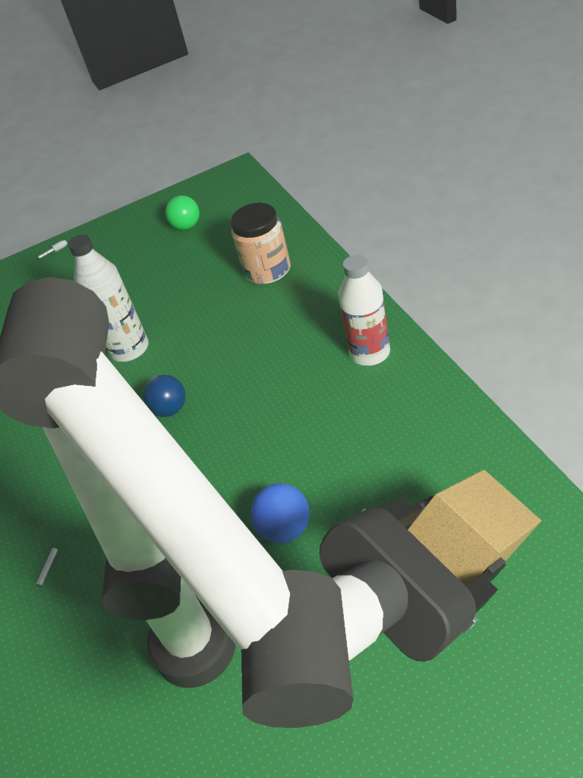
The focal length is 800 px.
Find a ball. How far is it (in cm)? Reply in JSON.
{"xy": [164, 395], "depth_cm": 104.3}
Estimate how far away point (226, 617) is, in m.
0.487
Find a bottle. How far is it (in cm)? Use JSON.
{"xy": [114, 295], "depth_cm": 109.4}
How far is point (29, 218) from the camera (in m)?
2.734
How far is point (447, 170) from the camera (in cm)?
246.6
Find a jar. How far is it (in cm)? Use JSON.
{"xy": [260, 243], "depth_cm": 117.0}
